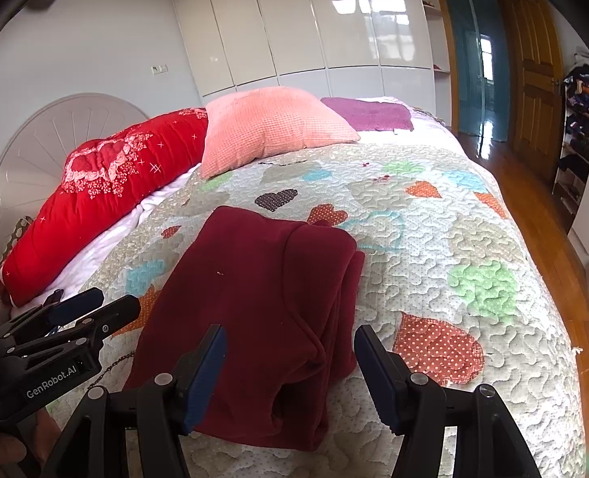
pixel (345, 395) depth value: 17.2 centimetres
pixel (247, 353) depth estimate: 15.8 centimetres
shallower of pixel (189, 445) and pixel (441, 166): Pixel (189, 445)
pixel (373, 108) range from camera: 79.4 centimetres
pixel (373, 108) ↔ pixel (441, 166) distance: 47.3 centimetres
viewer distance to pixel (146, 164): 59.5 centimetres
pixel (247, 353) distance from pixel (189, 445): 11.6 centimetres
